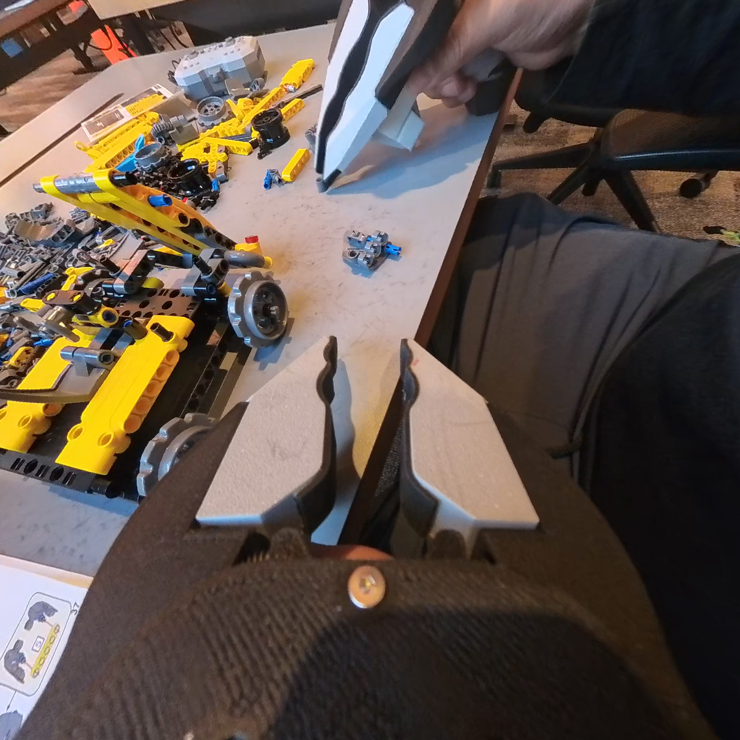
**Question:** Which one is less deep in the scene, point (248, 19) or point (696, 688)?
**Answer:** Of point (696, 688) and point (248, 19), the one nearer the lens is point (696, 688).

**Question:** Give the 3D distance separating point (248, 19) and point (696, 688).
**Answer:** Point (696, 688) lies at a distance from point (248, 19) of about 0.873m.

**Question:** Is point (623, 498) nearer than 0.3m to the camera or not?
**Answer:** Yes.

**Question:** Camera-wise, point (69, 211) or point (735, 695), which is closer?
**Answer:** From the camera's viewpoint, the closer of point (69, 211) and point (735, 695) is point (735, 695).

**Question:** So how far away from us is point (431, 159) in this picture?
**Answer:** The distance between the lens and point (431, 159) is 0.237m.

